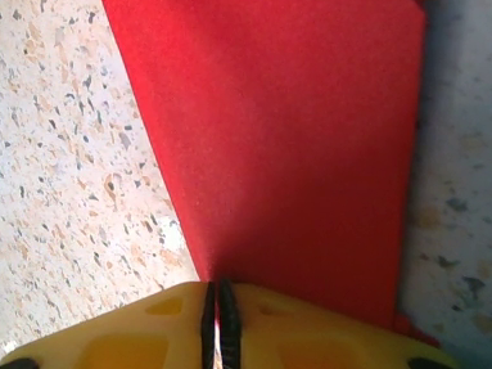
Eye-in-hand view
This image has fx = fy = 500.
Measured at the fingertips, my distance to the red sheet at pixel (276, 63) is 48 millimeters.
